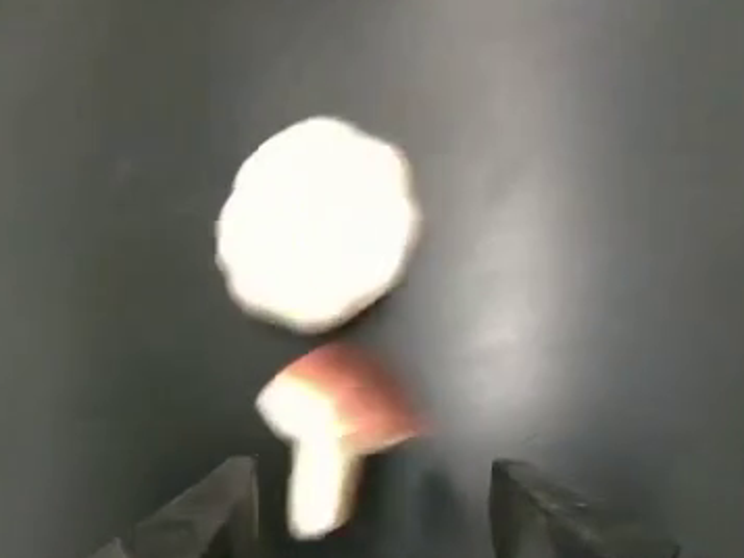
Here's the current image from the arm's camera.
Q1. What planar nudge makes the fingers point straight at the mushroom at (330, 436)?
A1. left: 0.007 m / up: 0.000 m

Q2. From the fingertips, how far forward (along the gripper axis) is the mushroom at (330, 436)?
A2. roughly 0.018 m

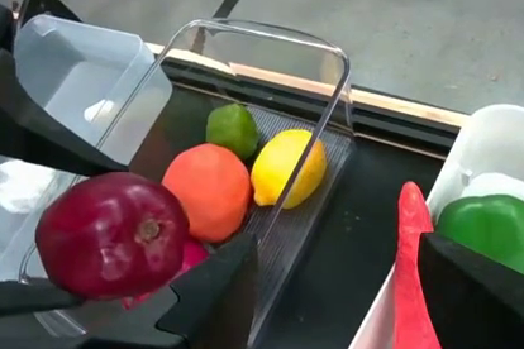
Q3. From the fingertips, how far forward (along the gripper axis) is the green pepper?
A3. roughly 0.103 m

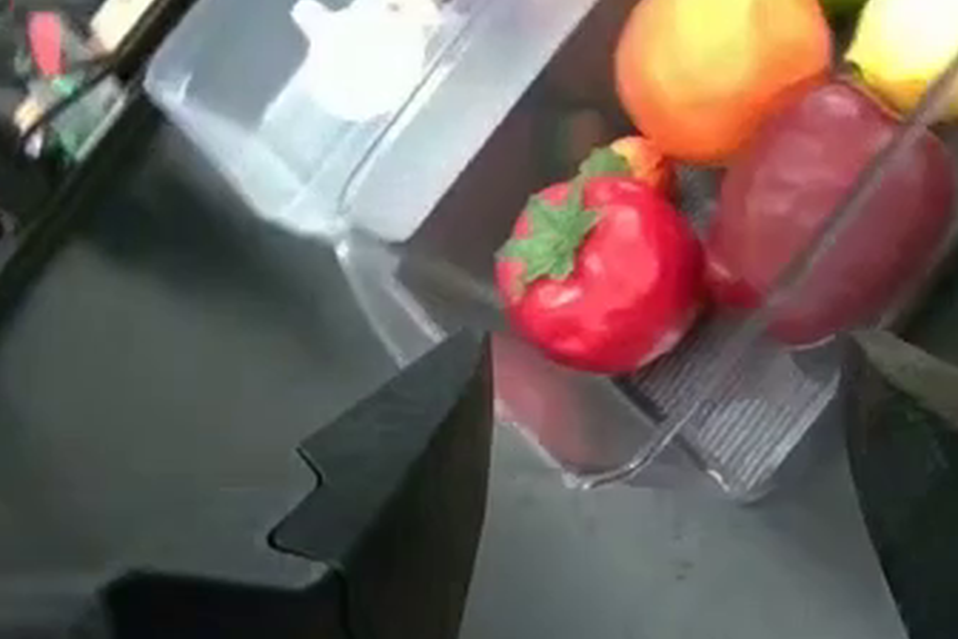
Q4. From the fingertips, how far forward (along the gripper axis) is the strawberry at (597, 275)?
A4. roughly 0.172 m

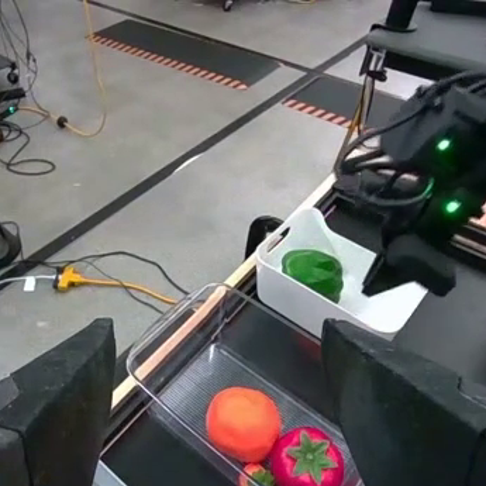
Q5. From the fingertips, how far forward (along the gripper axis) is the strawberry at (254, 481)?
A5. roughly 0.240 m

